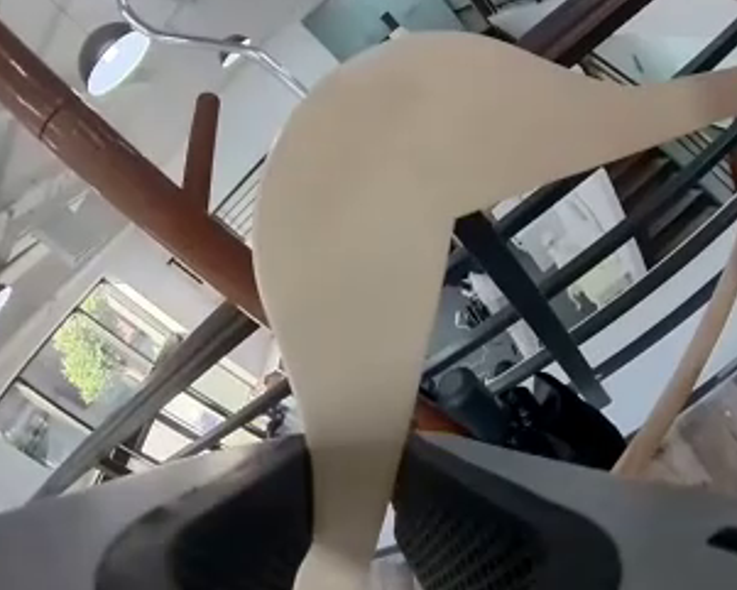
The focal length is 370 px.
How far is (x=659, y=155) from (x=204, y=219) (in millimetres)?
5654

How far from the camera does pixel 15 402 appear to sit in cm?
376.8

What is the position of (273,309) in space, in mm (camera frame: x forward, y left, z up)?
(84, 22, -4)

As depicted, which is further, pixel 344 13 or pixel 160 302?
pixel 160 302

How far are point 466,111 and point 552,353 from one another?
0.86m

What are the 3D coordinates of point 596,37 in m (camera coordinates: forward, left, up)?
(0.439, -0.357, 0.382)

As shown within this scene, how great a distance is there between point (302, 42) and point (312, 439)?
649.9cm

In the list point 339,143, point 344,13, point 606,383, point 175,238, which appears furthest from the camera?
point 344,13

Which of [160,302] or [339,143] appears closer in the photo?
[339,143]

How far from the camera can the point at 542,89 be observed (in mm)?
85

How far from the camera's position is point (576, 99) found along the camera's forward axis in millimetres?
88

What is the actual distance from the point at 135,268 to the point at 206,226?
23.997 ft

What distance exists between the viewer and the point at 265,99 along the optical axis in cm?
535.3

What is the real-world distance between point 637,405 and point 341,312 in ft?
3.81

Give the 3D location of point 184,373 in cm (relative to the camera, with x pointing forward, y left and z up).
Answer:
(80.7, 42.8, -19.2)

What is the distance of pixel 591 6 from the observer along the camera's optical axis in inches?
16.26

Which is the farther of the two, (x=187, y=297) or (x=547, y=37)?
(x=187, y=297)

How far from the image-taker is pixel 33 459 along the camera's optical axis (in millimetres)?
3584

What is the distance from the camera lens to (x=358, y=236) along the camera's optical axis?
8.2cm

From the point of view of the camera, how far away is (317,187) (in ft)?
0.26

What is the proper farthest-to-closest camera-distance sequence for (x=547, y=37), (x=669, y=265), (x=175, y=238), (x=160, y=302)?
(x=160, y=302), (x=669, y=265), (x=547, y=37), (x=175, y=238)

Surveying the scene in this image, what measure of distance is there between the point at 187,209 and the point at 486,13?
694.0cm

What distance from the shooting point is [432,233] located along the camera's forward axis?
0.09 meters
